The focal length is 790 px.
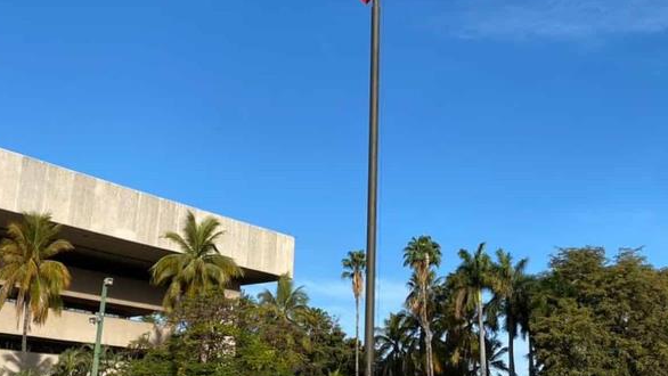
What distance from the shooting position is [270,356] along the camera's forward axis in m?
42.3

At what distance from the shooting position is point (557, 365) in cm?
4718

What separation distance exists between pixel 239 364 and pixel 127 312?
65.6 ft

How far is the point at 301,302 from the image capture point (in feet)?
190

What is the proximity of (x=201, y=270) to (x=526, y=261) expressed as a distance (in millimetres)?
25162

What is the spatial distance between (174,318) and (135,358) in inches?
358

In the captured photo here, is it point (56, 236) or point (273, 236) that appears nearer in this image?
point (56, 236)

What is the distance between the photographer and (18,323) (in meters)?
45.9

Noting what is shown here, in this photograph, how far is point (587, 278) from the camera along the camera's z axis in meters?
51.1

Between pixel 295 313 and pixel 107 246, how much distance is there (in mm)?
13088

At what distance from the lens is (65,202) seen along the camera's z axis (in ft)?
157

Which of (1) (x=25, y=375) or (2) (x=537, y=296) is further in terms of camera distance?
(2) (x=537, y=296)

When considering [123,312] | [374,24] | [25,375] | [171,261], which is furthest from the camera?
[123,312]

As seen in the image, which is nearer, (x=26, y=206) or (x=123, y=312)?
(x=26, y=206)

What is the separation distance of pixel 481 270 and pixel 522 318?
535 centimetres

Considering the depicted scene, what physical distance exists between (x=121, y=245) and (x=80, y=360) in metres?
9.96

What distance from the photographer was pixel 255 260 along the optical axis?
60.0 m

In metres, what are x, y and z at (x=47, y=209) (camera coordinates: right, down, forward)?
(-16.22, 1.23, 46.90)

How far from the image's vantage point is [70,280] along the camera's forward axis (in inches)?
1956

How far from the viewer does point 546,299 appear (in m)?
55.4

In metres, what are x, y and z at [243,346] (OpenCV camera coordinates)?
(-4.83, 8.56, 43.13)

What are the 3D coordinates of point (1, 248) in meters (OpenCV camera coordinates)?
(-17.43, 3.24, 43.63)

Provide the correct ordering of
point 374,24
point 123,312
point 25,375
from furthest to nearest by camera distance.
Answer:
point 123,312 → point 25,375 → point 374,24
